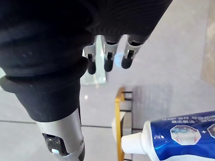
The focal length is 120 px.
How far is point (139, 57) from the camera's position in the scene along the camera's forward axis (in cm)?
41.2

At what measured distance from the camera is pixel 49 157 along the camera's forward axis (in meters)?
0.619

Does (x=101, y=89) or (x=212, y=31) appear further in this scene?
(x=101, y=89)

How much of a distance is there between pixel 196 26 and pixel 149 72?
178 mm

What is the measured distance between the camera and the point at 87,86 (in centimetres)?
50.2

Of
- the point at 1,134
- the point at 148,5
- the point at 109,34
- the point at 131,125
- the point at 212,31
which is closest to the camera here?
the point at 148,5

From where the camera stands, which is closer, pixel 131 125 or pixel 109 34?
pixel 109 34

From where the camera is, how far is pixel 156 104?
449 mm

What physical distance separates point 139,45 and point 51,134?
0.417 ft

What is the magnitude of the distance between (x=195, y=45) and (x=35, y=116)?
44.2 centimetres

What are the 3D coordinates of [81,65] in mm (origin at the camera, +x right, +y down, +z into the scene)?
(-13, -8, 59)

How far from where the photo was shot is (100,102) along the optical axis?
1.685ft

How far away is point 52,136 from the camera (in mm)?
73

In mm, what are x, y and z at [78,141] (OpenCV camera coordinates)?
(-21, 46, 83)

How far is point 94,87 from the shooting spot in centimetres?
49.5

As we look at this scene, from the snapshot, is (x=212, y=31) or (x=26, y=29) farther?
(x=212, y=31)

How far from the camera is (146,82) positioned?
1.416ft

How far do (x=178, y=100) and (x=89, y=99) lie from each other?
351 mm

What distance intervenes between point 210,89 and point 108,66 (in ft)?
1.269

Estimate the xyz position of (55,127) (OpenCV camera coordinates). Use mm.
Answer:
(-32, 29, 69)

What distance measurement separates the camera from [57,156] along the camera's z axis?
0.083 meters

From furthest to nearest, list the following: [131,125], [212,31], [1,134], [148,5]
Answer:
[1,134] > [131,125] > [212,31] > [148,5]

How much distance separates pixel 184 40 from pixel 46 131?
16.89 inches
